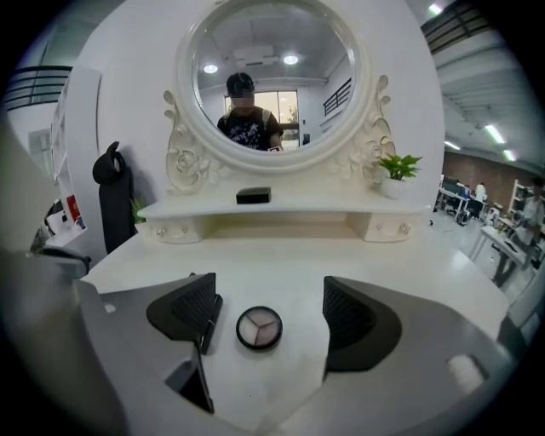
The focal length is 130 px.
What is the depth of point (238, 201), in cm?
23.8
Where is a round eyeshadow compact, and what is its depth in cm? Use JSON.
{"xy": [259, 327], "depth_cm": 10.8}
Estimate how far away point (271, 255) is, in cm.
24.0
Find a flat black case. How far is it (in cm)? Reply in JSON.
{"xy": [253, 195], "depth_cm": 23.3}
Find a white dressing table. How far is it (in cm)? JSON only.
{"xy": [282, 255], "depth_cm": 23.6}
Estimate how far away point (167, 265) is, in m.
0.211
